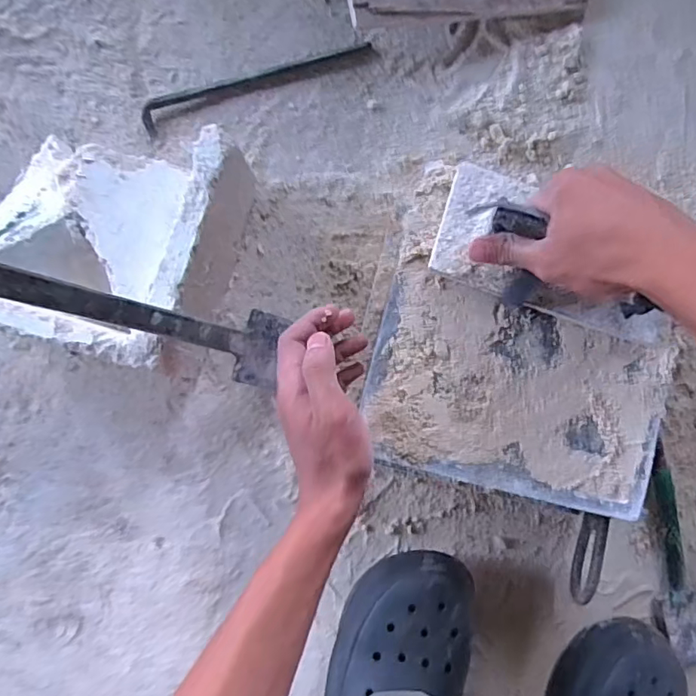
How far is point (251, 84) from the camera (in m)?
0.504
